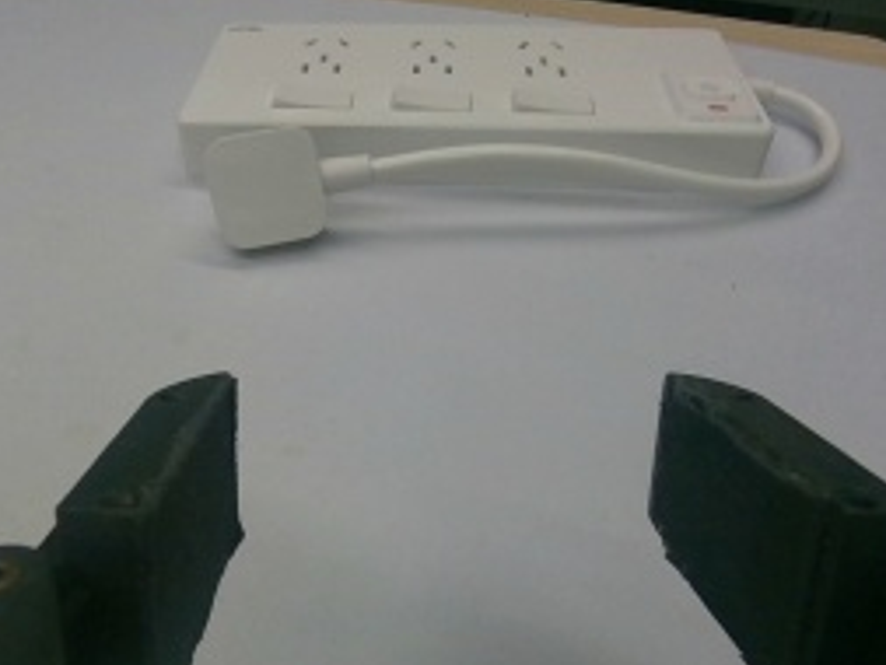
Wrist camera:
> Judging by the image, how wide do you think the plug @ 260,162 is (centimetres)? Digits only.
3.5
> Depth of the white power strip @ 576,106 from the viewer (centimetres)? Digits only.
27.5
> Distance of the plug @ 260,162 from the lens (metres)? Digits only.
0.244
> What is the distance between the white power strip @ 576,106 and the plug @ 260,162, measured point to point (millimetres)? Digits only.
118
